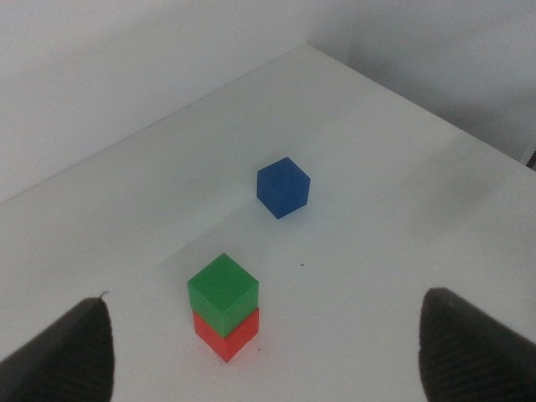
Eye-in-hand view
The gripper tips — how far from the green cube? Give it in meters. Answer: The gap from the gripper tips to the green cube is around 0.363 meters.
